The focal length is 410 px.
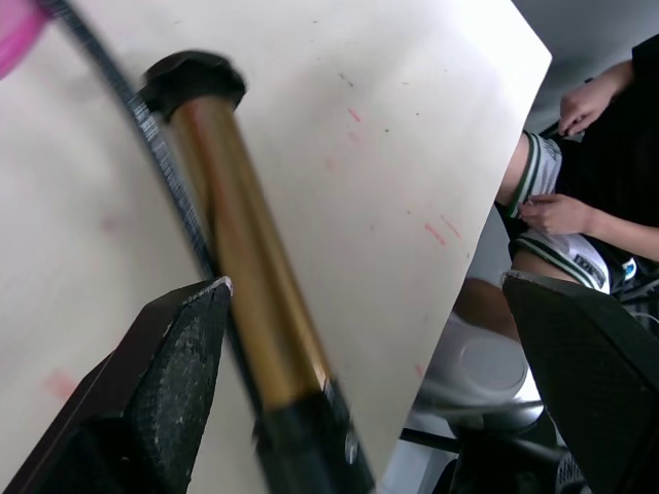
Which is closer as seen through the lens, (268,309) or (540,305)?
(540,305)

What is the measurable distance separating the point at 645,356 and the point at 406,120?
26.6 centimetres

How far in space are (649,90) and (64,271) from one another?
1124 millimetres

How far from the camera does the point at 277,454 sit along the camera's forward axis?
5.56 inches

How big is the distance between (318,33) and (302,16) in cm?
1.5

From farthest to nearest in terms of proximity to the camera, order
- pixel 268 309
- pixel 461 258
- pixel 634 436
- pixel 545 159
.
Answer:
pixel 545 159 → pixel 461 258 → pixel 268 309 → pixel 634 436

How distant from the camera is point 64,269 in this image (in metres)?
0.145

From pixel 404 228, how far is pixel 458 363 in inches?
7.25

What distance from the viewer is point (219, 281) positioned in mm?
97

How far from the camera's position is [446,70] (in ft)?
1.203

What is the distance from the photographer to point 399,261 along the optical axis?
9.76 inches

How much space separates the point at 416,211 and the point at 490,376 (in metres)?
0.192

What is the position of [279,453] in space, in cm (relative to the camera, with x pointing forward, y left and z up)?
(14.1, 1.8, -7.3)

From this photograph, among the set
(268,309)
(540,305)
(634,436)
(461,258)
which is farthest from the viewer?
(461,258)

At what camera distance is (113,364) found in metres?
0.064

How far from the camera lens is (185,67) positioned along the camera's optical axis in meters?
0.166

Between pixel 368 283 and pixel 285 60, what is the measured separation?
14.7cm

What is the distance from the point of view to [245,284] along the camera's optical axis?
0.155 m

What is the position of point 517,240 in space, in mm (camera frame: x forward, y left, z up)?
(894, -416, 13)

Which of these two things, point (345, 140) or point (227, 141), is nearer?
point (227, 141)

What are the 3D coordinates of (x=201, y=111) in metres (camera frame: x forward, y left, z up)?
(0.168, 0.054, 0.056)

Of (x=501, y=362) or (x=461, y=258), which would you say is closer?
(x=461, y=258)

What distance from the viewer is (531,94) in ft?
1.520
